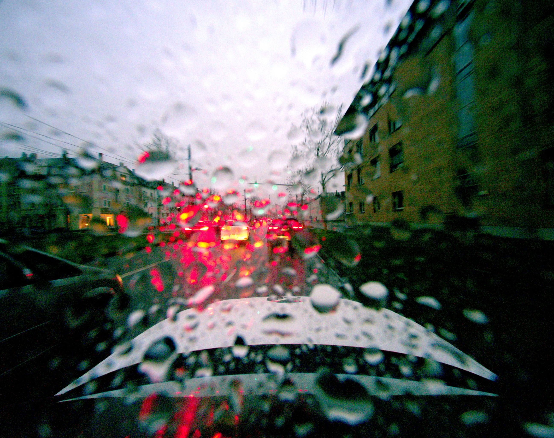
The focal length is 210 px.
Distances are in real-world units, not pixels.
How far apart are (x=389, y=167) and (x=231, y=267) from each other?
15476 millimetres

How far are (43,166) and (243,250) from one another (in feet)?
202

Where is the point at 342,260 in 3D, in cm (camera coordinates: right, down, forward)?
(195, 133, 651)

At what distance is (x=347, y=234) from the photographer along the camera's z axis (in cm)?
1351

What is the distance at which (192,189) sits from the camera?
19.5 metres

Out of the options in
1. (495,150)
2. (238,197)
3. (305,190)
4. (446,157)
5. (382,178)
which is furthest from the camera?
(238,197)

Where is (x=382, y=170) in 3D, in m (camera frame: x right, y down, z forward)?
(9.40, -4.35, 19.27)

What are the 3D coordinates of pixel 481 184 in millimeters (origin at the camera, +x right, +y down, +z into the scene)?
(9523, -1540, 9865)

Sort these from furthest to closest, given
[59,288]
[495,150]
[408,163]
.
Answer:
[408,163] → [495,150] → [59,288]

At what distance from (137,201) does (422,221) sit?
6774 centimetres

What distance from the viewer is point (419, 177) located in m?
14.1

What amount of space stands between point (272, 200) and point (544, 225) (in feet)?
33.5

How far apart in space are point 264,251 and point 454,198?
424 inches

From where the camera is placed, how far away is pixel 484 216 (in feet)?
31.9

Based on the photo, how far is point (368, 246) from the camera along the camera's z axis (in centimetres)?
829

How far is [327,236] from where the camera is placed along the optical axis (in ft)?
43.4

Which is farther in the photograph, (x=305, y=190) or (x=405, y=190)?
(x=305, y=190)

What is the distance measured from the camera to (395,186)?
17.1m

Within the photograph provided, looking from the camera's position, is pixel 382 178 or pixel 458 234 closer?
pixel 458 234

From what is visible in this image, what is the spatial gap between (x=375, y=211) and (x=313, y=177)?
9.48 metres

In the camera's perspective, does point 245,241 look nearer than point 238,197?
Yes

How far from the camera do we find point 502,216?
893 centimetres

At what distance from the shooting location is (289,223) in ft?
31.8
